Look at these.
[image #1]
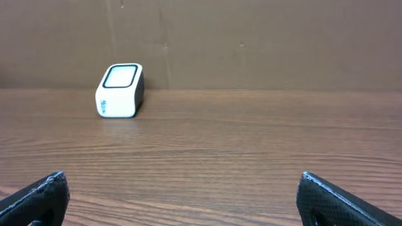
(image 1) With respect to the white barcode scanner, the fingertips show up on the right side of the frame.
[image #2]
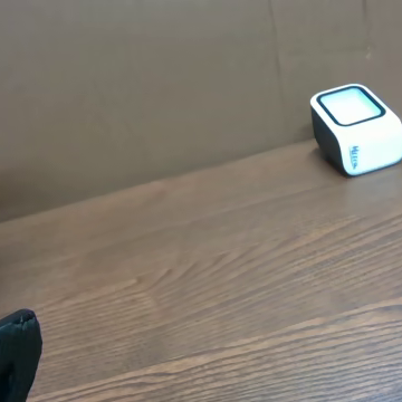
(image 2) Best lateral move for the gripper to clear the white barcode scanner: left.
